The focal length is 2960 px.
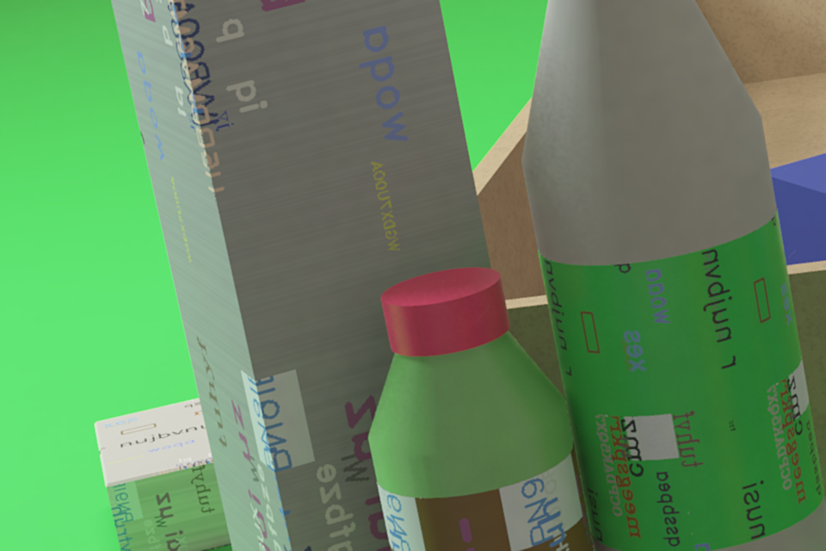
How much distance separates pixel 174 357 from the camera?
1.15 m

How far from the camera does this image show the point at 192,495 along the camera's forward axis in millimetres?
916

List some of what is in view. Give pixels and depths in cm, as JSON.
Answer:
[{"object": "bottle", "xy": [471, 427], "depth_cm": 71.5}]

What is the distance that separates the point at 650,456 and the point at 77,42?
1.27m

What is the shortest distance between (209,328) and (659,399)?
5.21 inches

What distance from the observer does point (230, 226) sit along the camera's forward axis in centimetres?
73.9

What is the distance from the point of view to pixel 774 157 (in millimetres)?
1259

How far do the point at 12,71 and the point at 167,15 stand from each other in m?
1.17

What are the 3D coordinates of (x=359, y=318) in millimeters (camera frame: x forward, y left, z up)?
(754, 14, -11)

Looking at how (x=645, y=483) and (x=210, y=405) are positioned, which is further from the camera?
(x=210, y=405)

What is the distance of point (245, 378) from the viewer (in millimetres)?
758

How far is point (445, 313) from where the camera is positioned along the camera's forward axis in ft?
2.35

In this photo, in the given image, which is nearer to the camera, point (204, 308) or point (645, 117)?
point (645, 117)

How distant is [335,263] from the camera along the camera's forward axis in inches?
29.50

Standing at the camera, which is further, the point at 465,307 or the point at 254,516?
the point at 254,516

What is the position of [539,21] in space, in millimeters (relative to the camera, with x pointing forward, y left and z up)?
(1698, -72, 146)

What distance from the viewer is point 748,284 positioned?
0.71 meters

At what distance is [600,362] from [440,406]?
4.1 centimetres
